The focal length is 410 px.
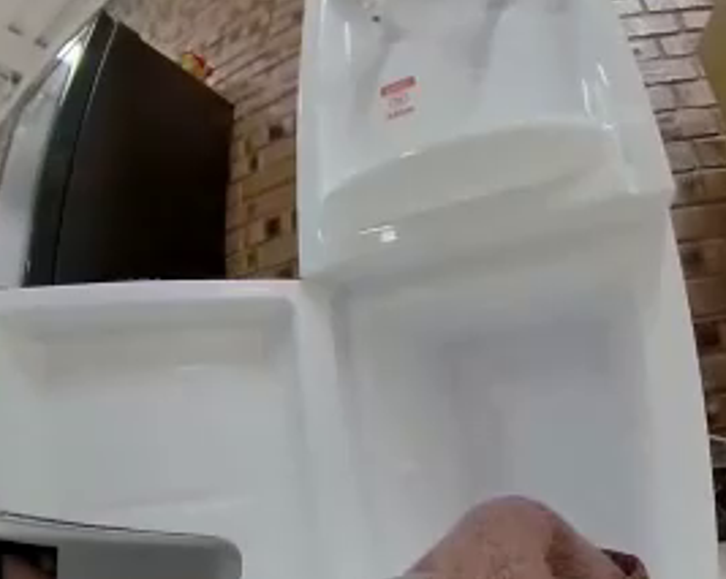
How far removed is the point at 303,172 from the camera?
38.6 cm

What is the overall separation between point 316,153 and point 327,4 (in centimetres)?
20.9

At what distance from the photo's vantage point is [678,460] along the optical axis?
20.7 centimetres

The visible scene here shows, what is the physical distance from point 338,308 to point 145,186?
700mm

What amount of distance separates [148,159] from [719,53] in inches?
40.96

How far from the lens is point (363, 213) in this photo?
1.044ft

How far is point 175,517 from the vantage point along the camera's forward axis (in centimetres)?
30.4

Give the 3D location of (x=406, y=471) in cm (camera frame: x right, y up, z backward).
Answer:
(3.4, -16.7, -35.6)

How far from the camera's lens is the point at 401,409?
0.379 meters

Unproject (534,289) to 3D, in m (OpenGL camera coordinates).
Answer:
(0.143, 0.003, -0.329)

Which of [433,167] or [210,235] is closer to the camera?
[433,167]

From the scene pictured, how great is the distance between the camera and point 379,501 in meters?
0.319

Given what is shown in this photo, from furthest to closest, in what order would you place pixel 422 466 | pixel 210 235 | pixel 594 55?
pixel 210 235 > pixel 422 466 > pixel 594 55

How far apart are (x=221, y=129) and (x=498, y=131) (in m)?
0.977

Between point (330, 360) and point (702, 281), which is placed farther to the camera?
point (702, 281)

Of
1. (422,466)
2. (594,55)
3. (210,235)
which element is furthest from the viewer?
(210,235)

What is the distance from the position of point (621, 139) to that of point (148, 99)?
0.976 meters

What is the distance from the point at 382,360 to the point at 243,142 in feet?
2.916

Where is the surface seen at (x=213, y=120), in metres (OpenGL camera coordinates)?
(-0.384, 0.421, -1.050)

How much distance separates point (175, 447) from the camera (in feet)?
1.067

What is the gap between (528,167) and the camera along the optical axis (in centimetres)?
25.9

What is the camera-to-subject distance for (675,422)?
21.4 centimetres
